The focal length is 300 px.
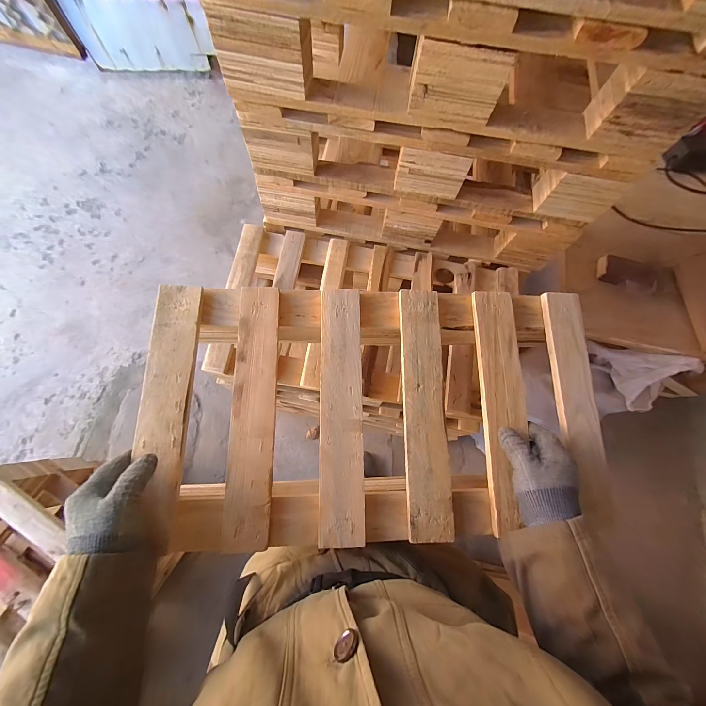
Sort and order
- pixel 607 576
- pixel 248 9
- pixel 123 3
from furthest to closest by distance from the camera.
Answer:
pixel 123 3 > pixel 248 9 > pixel 607 576

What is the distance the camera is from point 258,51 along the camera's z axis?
392 millimetres

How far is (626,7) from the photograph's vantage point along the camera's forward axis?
0.317 metres

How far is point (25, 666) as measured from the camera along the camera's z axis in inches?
9.76

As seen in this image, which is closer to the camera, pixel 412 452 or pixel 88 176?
pixel 412 452

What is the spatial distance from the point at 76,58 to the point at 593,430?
3.014 meters

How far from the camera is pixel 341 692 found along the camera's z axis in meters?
0.198

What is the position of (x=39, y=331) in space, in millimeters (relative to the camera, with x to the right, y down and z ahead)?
(-1510, -104, 1452)

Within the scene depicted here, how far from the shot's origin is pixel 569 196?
0.527 m

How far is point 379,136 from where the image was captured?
47.5 centimetres

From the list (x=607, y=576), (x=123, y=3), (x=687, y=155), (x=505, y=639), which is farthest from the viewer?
(x=123, y=3)

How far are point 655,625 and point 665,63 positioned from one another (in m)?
1.766

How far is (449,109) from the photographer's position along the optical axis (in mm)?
431

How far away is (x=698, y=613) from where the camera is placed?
1.082 metres

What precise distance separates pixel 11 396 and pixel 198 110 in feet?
5.916

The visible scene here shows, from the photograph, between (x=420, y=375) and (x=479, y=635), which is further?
(x=420, y=375)

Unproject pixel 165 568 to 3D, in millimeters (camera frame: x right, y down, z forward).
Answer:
(-690, 789, 1108)

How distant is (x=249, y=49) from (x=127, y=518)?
0.579 meters

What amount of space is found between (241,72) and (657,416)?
1812 millimetres

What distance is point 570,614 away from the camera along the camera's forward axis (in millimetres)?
304

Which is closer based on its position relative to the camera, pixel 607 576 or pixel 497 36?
pixel 607 576

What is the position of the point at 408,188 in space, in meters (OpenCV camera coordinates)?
(0.103, -0.305, 0.562)

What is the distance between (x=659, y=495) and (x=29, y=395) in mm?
2750
